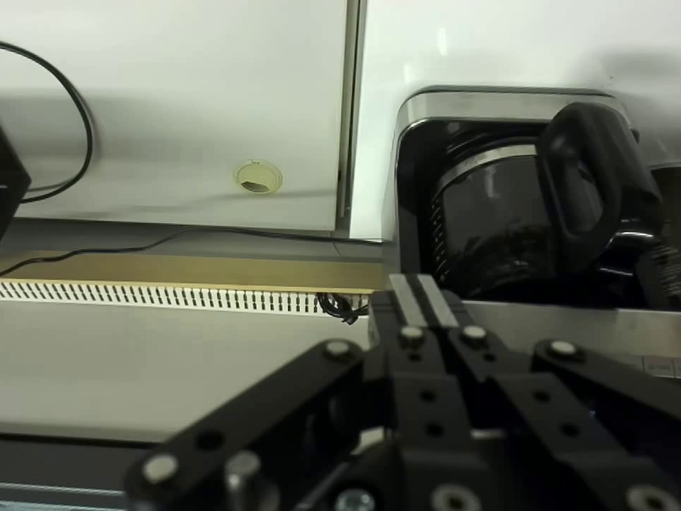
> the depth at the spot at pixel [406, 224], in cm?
Estimated at 45.1 cm.
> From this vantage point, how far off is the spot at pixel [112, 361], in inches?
About 29.1 in.
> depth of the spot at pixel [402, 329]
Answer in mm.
It's 133 mm away.
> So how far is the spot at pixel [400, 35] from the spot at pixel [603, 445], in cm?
About 41.2 cm apart.
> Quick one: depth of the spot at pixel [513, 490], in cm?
Depth: 8.6 cm.
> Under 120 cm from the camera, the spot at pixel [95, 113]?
Yes
